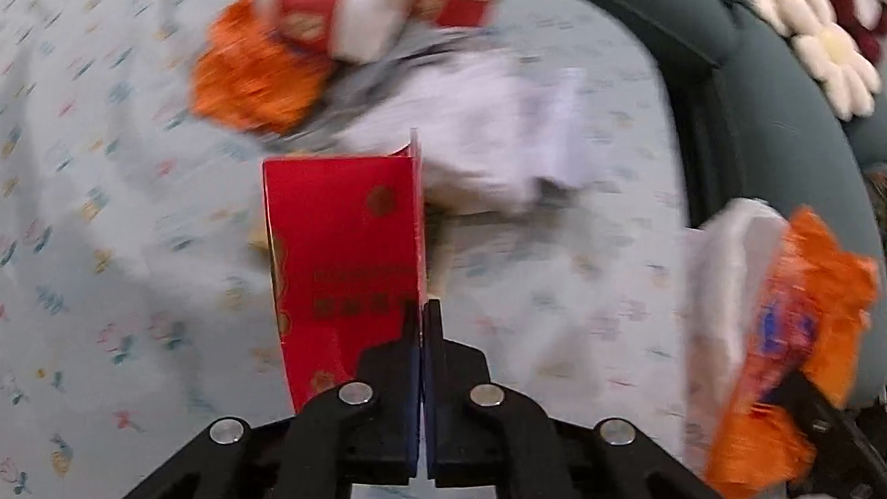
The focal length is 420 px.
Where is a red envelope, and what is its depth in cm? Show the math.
Pixel: (347, 251)
Edge pixels: (274, 286), (424, 270)
Span in the image = sqrt((424 - 274)^2 + (286 - 270)^2) = 151 px
True span: about 4.7 cm
Distance from the camera = focal length * true span / span in the image = 420 * 4.7 / 151 = 13.1 cm
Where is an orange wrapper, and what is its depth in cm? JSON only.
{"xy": [259, 81], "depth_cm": 22.8}
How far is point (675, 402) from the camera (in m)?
0.223
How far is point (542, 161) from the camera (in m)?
0.231
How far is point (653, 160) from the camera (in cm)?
31.8
